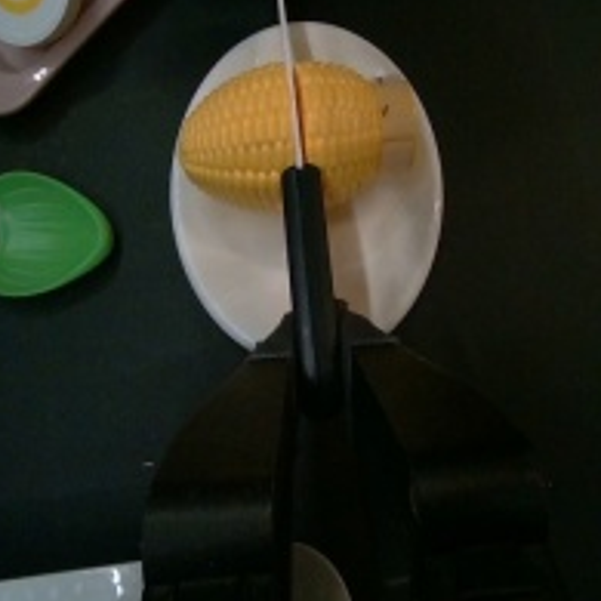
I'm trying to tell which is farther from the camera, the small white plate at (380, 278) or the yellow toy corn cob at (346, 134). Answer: The small white plate.
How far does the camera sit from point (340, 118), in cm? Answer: 14.3 centimetres.
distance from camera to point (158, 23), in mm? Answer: 182 millimetres.
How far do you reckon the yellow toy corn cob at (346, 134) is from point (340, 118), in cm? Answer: 0.4 centimetres.
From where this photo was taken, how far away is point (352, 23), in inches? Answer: 7.2 inches.
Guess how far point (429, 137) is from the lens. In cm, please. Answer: 17.1 centimetres.
